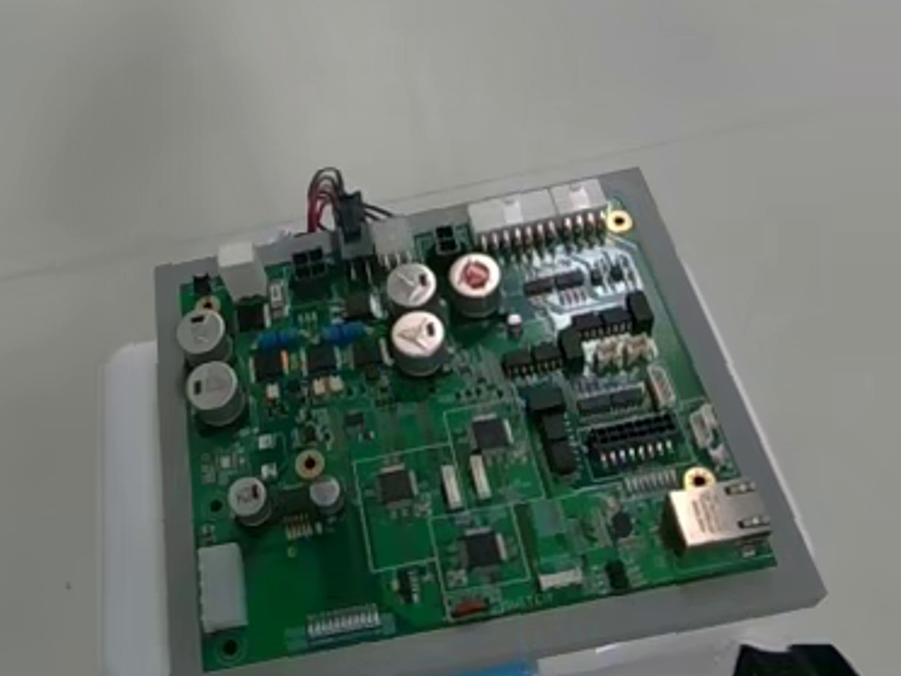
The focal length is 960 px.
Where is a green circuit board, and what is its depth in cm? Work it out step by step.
Location: (563, 437)
Endpoints: (189, 473), (699, 382)
Size in the image = sqrt((699 - 189)^2 + (473 - 382)^2) = 518 px
Physical size: about 17.1 cm
Depth = focal length * physical size / size in the image = 960 * 17.1 / 518 = 31.7 cm
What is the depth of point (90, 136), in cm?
63.3
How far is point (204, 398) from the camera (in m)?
0.319
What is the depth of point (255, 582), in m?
0.296
